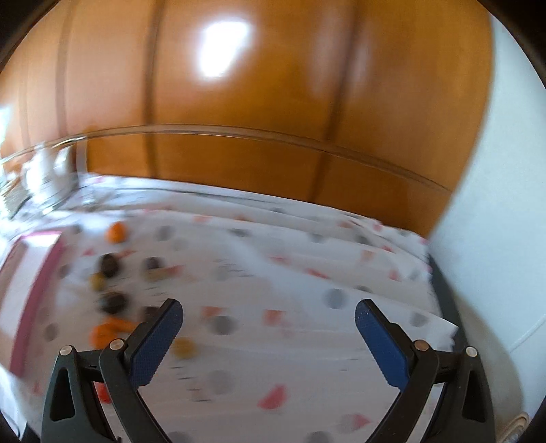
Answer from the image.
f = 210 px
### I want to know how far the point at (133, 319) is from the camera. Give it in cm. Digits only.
22.3

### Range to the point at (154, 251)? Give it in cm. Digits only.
31.7

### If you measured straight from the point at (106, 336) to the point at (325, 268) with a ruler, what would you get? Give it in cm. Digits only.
33.8

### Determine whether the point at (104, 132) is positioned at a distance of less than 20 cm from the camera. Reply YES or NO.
NO

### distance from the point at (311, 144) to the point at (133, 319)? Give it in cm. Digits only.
42.3

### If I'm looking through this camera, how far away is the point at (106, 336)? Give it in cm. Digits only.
16.8

